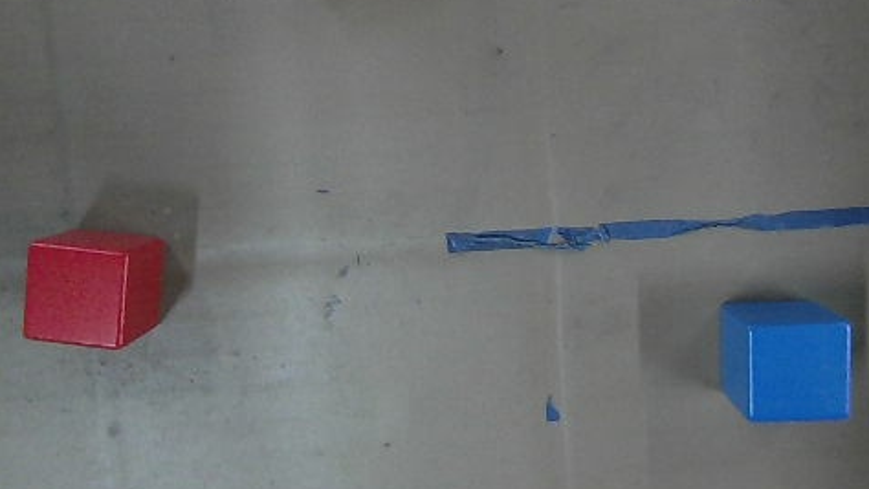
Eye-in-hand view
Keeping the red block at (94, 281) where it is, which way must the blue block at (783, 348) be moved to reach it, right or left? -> left
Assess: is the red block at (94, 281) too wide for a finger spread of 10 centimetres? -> no
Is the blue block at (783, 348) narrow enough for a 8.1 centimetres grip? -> yes
